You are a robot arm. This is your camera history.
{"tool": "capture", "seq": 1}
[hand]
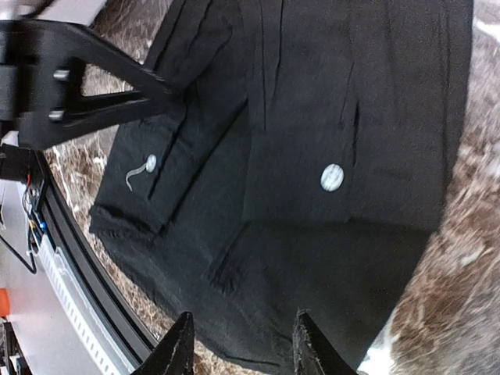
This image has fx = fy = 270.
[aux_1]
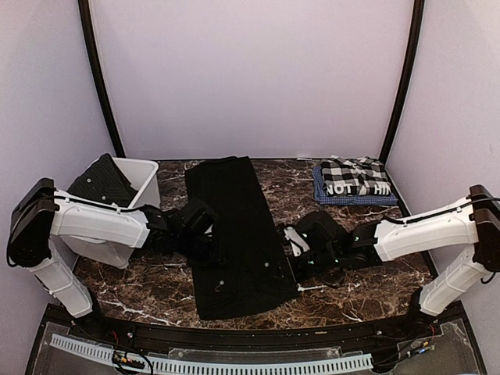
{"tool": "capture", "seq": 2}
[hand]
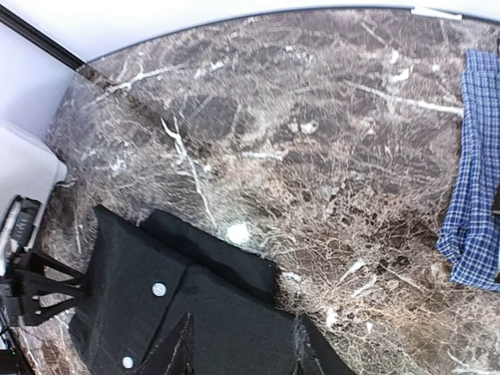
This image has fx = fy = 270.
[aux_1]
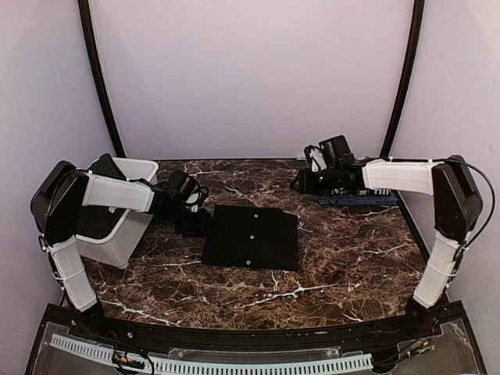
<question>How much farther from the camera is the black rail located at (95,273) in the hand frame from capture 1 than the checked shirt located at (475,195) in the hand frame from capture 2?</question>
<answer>4.3 inches</answer>
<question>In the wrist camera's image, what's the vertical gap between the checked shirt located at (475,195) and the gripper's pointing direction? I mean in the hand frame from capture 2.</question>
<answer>0.9 inches up</answer>
